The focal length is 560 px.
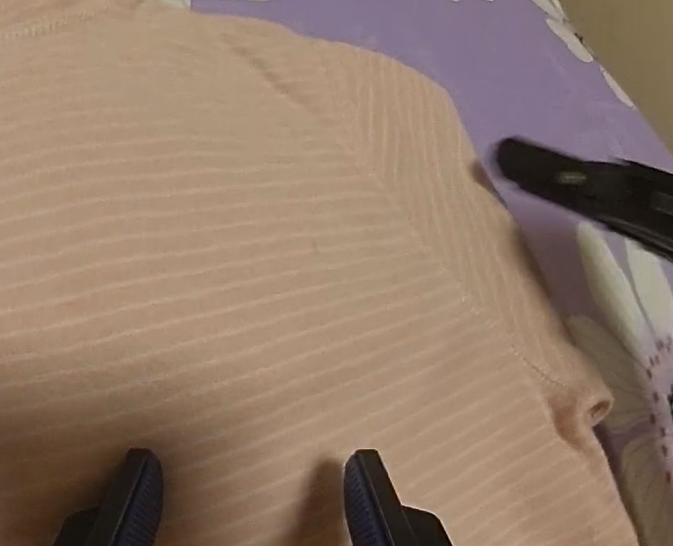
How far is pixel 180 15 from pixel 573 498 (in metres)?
0.209

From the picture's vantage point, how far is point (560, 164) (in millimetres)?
190

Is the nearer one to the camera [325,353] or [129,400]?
[129,400]

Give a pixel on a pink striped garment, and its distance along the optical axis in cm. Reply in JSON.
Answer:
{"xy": [208, 264], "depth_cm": 13.3}

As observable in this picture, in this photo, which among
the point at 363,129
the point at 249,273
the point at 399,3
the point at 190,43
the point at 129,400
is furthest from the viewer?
the point at 399,3

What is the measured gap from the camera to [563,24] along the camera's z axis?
585mm

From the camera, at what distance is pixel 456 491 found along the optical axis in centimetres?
14.1

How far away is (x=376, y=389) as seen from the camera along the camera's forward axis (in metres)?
0.144

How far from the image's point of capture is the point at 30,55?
13.7 cm

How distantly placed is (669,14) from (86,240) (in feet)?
3.437

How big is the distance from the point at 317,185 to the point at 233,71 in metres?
0.050

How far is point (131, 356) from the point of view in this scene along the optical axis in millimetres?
113

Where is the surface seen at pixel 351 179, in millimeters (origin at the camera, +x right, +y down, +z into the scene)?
(5, -30, 179)

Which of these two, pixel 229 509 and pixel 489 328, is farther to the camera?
pixel 489 328

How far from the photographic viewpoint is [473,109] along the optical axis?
1.069 feet

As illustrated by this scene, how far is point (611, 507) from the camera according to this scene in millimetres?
165

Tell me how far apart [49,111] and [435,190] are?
133 mm

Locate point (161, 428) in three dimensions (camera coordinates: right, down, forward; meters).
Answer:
(-0.037, 0.033, 0.111)
